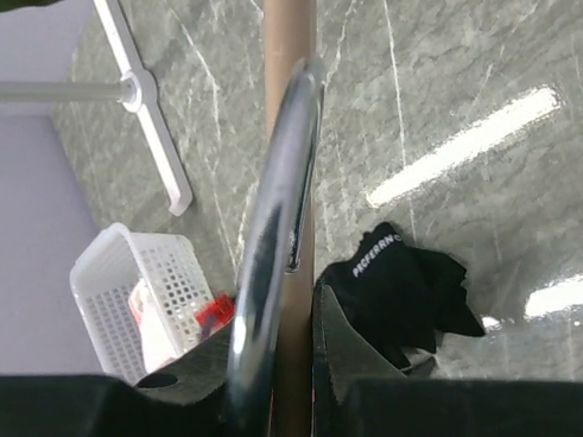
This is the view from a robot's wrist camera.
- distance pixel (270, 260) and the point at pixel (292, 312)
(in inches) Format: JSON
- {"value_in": 1.2}
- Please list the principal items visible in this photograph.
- White basket, black fabric, metallic object, brown pole, white stand
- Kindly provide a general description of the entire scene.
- The view looks down on a glossy grey floor with pale, marble-like veins and bright reflections of light. A white perforated basket holding a few items stands near a plain wall, close to the foot of a white stand, while a piece of black fabric with white lettering lies on the floor. A brown pole and a shiny metallic object occupy the centre of the view, above the dark gripper at the bottom edge.
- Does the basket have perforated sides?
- Yes, the sides of the basket are perforated with many small openings.
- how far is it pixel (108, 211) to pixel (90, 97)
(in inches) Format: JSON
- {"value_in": 11.2}
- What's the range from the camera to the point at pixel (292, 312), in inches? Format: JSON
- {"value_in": 4.2}
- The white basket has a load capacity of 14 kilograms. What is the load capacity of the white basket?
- 14 kilograms
